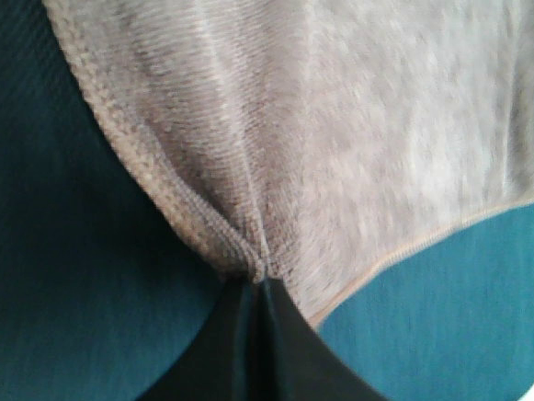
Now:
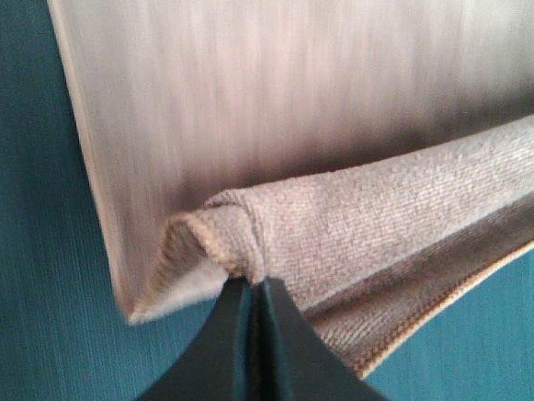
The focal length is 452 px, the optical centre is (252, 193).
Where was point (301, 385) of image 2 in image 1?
on the gripper
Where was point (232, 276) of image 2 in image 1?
on the gripper
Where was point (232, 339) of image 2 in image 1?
on the gripper
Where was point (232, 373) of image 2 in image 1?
on the gripper
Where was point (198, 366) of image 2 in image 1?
on the gripper
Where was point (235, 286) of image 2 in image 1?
on the gripper
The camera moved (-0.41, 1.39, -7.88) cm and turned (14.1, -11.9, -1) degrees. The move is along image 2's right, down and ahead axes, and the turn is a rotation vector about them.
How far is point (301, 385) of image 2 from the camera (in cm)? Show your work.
Same point in image 1: it moves with the camera, so can't triangulate
Depth ≈ 7.1 cm
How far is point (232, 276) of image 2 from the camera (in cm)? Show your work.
Same point in image 1: it moves with the camera, so can't triangulate
Depth ≈ 11.7 cm
